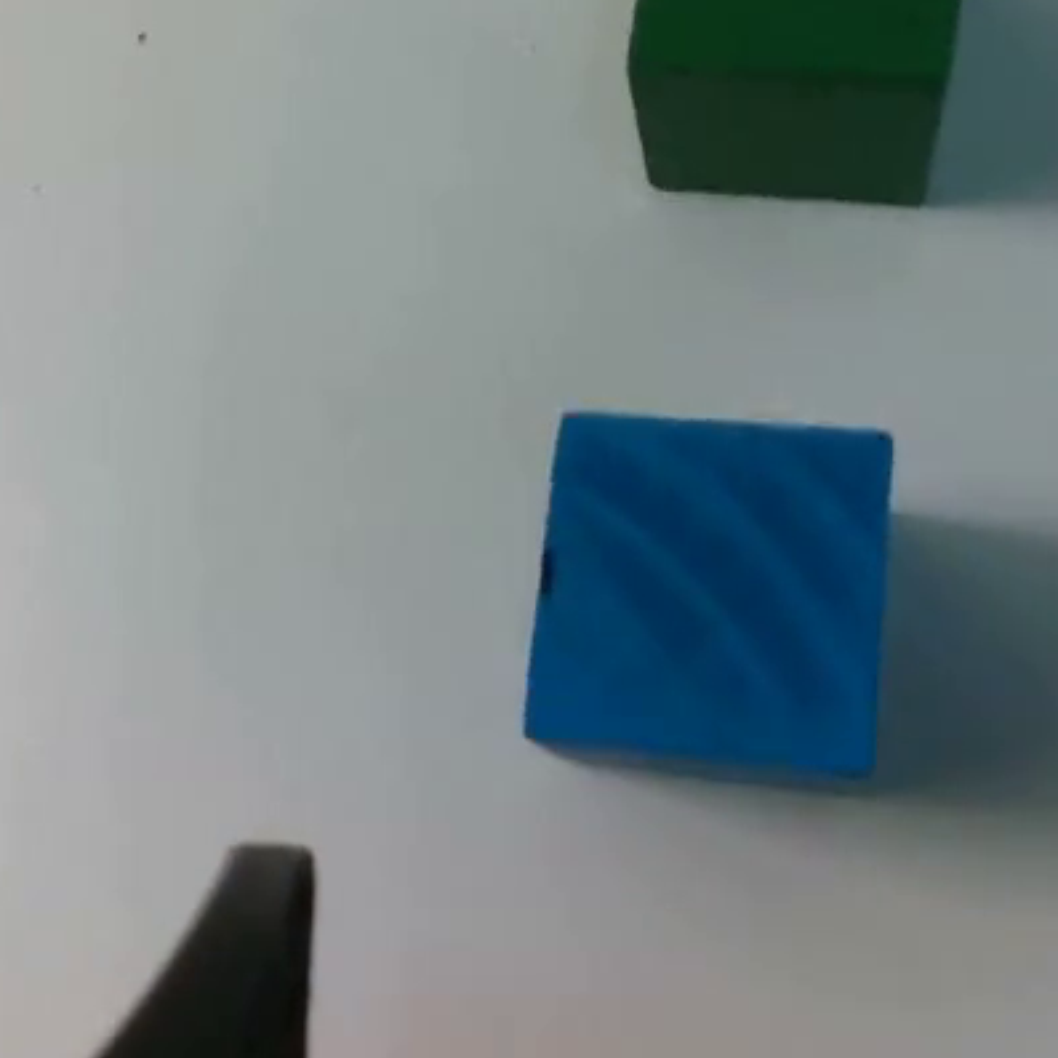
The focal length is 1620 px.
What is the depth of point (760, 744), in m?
0.228
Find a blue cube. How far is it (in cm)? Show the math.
Pixel: (712, 595)
Endpoints: (540, 584), (885, 609)
Apparent size = √((885 − 540)² + (609 − 584)²) = 346 px
Real size ≈ 4.9 cm
Depth = focal length × real size ÷ apparent size = 1620 × 4.9 ÷ 346 = 22.9 cm
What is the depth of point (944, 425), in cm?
28.2
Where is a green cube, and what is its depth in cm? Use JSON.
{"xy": [806, 19], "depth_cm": 25.5}
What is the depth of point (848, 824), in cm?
27.0
